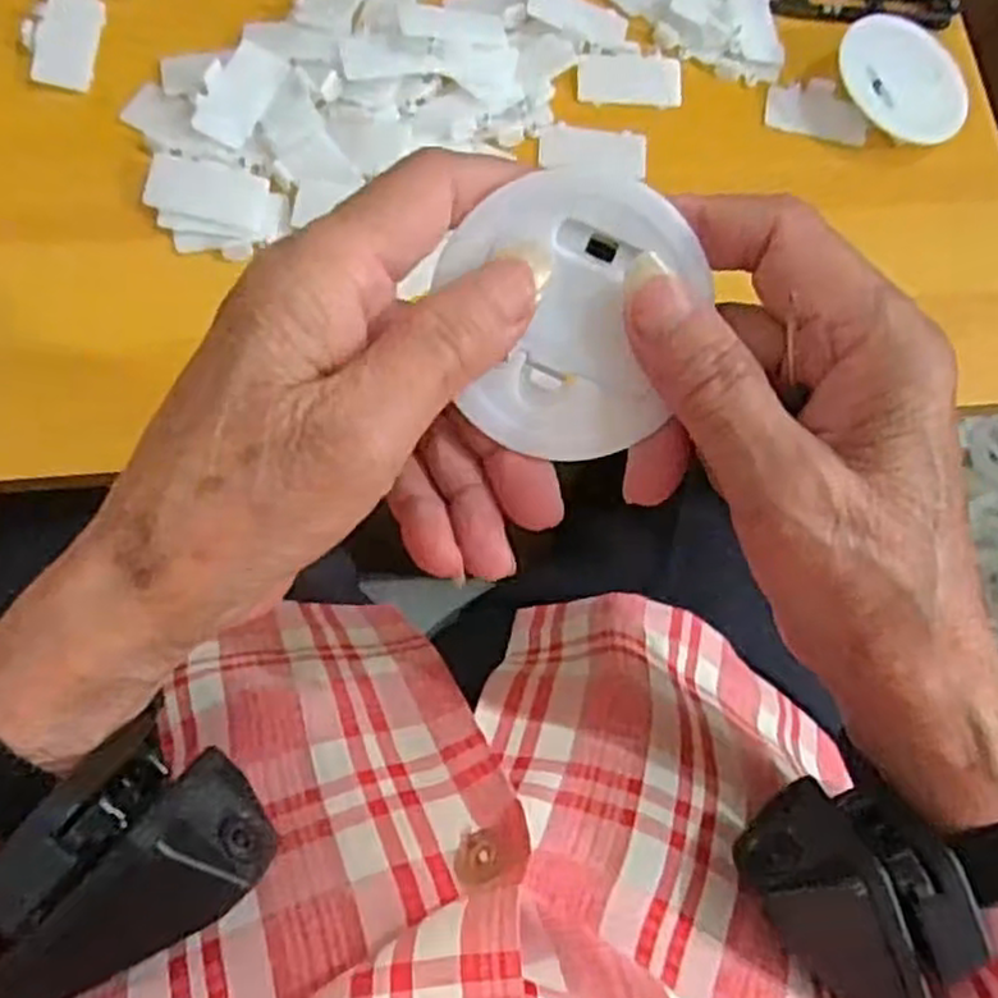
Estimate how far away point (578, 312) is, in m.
0.22
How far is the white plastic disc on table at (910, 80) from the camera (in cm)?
41.8
